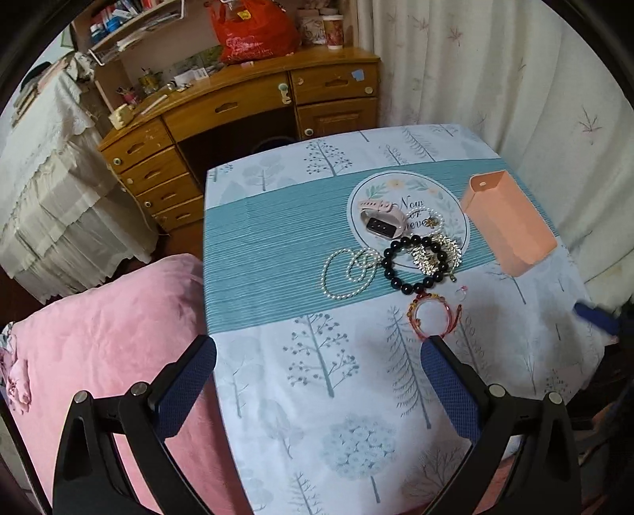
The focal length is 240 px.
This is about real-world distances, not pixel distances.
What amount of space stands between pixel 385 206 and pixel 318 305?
18.8 cm

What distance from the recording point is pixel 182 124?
0.708 metres

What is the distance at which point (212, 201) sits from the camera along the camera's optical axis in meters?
0.415

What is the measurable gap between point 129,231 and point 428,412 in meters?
1.319

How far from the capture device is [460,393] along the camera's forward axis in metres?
0.069

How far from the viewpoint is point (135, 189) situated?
2.798 ft

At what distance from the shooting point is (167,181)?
2.933 feet

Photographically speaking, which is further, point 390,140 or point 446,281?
point 390,140

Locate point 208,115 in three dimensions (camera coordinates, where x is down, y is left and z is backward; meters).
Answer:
(-0.570, 0.403, -0.714)

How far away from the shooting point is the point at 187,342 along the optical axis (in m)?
0.454

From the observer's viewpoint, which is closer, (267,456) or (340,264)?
(267,456)

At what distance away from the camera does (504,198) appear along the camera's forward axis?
0.358 m

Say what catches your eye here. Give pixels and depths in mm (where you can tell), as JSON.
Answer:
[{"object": "pink smartwatch", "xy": [382, 218], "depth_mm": 358}, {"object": "pearl necklace", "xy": [349, 273]}, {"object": "black bead bracelet", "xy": [416, 263]}, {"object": "tree-print cloth", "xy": [317, 396], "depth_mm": 257}, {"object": "wooden desk", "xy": [237, 106], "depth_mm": 719}, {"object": "red bag", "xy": [253, 31]}]

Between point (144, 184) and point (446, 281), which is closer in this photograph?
point (446, 281)

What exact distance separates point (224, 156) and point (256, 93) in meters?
0.450

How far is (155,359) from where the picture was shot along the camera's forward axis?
1.377 feet

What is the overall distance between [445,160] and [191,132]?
2.871 ft

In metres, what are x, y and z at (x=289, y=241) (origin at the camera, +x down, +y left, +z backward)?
(-0.040, 0.040, -0.357)
